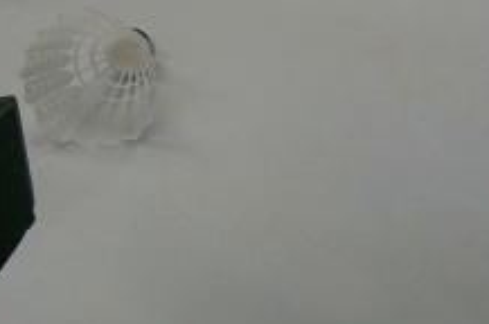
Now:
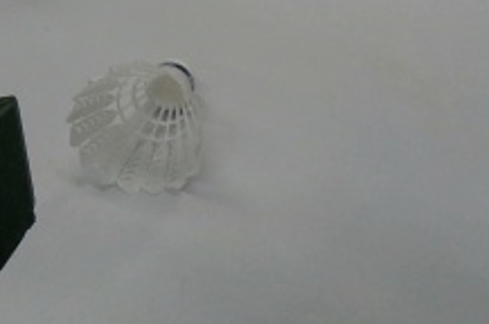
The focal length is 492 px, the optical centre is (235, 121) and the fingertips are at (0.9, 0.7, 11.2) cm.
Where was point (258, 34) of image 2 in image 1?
[223, 8]
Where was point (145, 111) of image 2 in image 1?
[105, 76]
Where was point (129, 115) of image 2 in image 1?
[88, 78]
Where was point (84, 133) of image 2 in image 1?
[40, 92]
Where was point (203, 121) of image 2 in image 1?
[163, 82]
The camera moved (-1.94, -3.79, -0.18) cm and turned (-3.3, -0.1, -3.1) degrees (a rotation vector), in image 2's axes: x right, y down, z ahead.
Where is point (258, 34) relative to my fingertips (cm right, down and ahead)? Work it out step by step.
In image 1: (223, 8)
Lens distortion: small
Without the rotation = (223, 8) rotated by (3.3, 0.1, 3.1) degrees = (231, -23)
Shift in y = -23 - 34 = -57 px
Pixels from centre = -23 - 121 = -144 px
Depth = (focal length * move down - pixels from centre * move ahead) / shift = (492 * (-3.79) - (-144) * (-0.18)) / (-57) = (-1864.68 - 25.92) / (-57) = -1890.6 / (-57) = 33.2 cm
Right of the camera = (x - centre x) * depth / focal length = (258 - 235) * 33.2 / 492 = 1.6 cm
Down from the camera = (y - centre y) * depth / focal length = (34 - 121) * 33.2 / 492 = -5.9 cm
From the fingertips = (right, down, depth) - fingertips = (1.6, -5.9, 33.2) - (0.9, 0.7, 11.2) = (0.7, -6.6, 22.0) cm
If I closed now, would that point be between the fingertips? no
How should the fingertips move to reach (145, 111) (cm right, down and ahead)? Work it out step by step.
In image 1: (105, 76)
Lens distortion: small
Without the rotation = (105, 76) rotated by (3.3, 0.1, 3.1) degrees = (108, 40)
Shift in y = 40 - 111 = -71 px
Pixels from centre = 40 - 121 = -81 px
Depth = (focal length * move down - pixels from centre * move ahead) / shift = (492 * (-3.79) - (-81) * (-0.18)) / (-71) = (-1864.68 - 14.58) / (-71) = -1879.26 / (-71) = 26.5 cm
Right of the camera = (x - centre x) * depth / focal length = (145 - 235) * 26.5 / 492 = -4.8 cm
Down from the camera = (y - centre y) * depth / focal length = (111 - 121) * 26.5 / 492 = -0.5 cm
From the fingertips = (right, down, depth) - fingertips = (-4.8, -0.5, 26.5) - (0.9, 0.7, 11.2) = (-5.7, -1.2, 15.3) cm
If I closed now, would that point be between the fingertips? no
